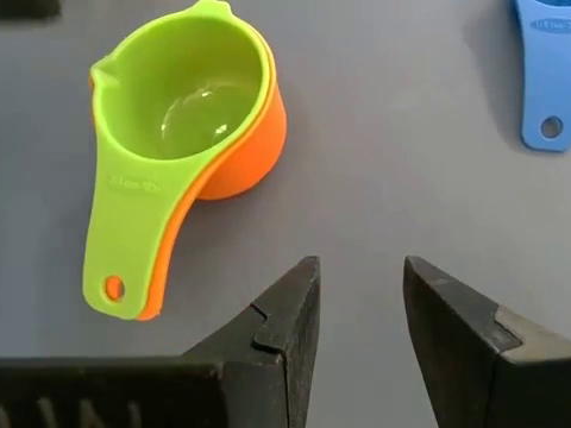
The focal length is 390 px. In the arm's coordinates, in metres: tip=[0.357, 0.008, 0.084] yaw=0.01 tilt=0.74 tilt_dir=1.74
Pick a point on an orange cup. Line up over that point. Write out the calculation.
Orange cup: at (240, 155)
Where the gripper would land: (385, 317)
Error right in the image ≈ -0.058 m
Error up in the image ≈ 0.064 m
Image right, in the arm's axes = (cos(yaw), sin(yaw)) = (cos(0.01), sin(0.01)) = (1.000, 0.010)
Image up, in the arm's axes = (-sin(yaw), cos(yaw)) = (-0.010, 1.000)
Move = error right · image right + error up · image up = -0.058 · (1.000, 0.010) + 0.064 · (-0.010, 1.000) = (-0.059, 0.063) m
Goal = tip + move = (0.357, 0.008) + (-0.059, 0.063) = (0.298, 0.071) m
Length of the move = √((-0.059)² + 0.063²) = 0.086 m
Already lined up (within 0.02 m)? 0.086 ≥ 0.02, so no
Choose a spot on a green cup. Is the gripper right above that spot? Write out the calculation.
Green cup: at (181, 119)
Where the gripper would land: (385, 317)
Error right in the image ≈ -0.103 m
Error up in the image ≈ 0.101 m
Image right, in the arm's axes = (cos(yaw), sin(yaw)) = (cos(0.01), sin(0.01)) = (1.000, 0.010)
Image up, in the arm's axes = (-sin(yaw), cos(yaw)) = (-0.010, 1.000)
Move = error right · image right + error up · image up = -0.103 · (1.000, 0.010) + 0.101 · (-0.010, 1.000) = (-0.104, 0.100) m
Goal = tip + move = (0.357, 0.008) + (-0.104, 0.100) = (0.253, 0.108) m
Length of the move = √((-0.104)² + 0.100²) = 0.144 m
Lined up (within 0.02 m)? 0.144 ≥ 0.02, so no
